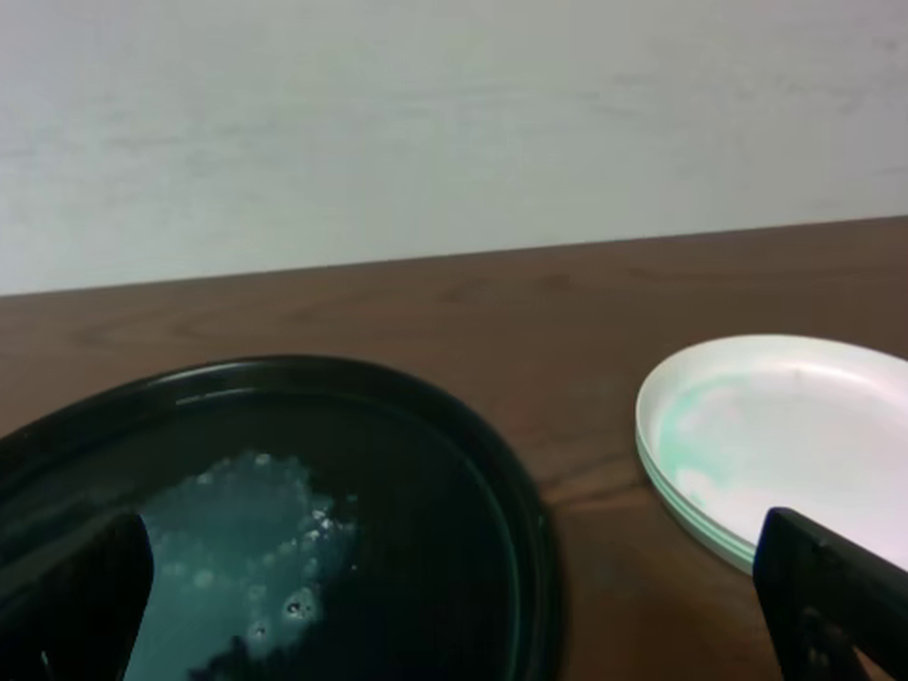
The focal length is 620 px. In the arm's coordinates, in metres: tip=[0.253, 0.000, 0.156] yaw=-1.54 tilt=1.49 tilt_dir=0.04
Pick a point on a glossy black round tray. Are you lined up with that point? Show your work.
Glossy black round tray: pixel (441, 587)
Where the gripper would land if lowered vertically: below the image
Error right in the image: about -0.020 m
Error up in the image: about 0.125 m
Image right, in the arm's axes = (cos(yaw), sin(yaw)) = (cos(-1.54), sin(-1.54)) = (0.031, -1.000)
Image up, in the arm's axes = (-sin(yaw), cos(yaw)) = (1.000, 0.031)
Move = error right * image right + error up * image up = -0.020 * (0.031, -1.000) + 0.125 * (1.000, 0.031) = (0.124, 0.024) m
Target = tip + move = (0.253, 0.000) + (0.124, 0.024) = (0.377, 0.024) m
Distance to move = sqrt(0.124^2 + 0.024^2) = 0.126 m
Lined up (within 0.02 m)? 0.126 >= 0.02, so no
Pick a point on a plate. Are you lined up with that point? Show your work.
Plate: pixel (808, 424)
Where the gripper would land if lowered vertically: below the image
Error right in the image: about 0.188 m
Error up in the image: about 0.211 m
Image right, in the arm's axes = (cos(yaw), sin(yaw)) = (cos(-1.54), sin(-1.54)) = (0.031, -1.000)
Image up, in the arm's axes = (-sin(yaw), cos(yaw)) = (1.000, 0.031)
Move = error right * image right + error up * image up = 0.188 * (0.031, -1.000) + 0.211 * (1.000, 0.031) = (0.217, -0.181) m
Target = tip + move = (0.253, 0.000) + (0.217, -0.181) = (0.470, -0.181) m
Distance to move = sqrt(0.217^2 + (-0.181)^2) = 0.283 m
Lined up (within 0.02 m)? 0.283 >= 0.02, so no
